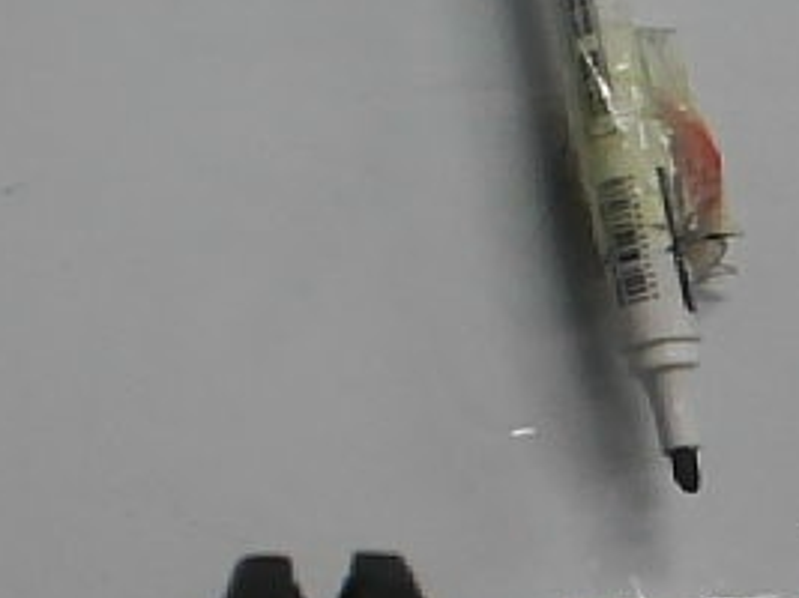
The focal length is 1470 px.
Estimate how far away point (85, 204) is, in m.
0.301
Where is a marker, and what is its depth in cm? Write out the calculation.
Pixel: (620, 139)
Edge pixels: (576, 155), (673, 137)
Apparent size = sqrt((673 - 576)^2 + (155 - 137)^2) = 99 px
Actual size: about 1.9 cm
Depth = focal length * actual size / apparent size = 1470 * 1.9 / 99 = 28.2 cm
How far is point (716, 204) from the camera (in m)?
0.289
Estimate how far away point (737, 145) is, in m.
0.301
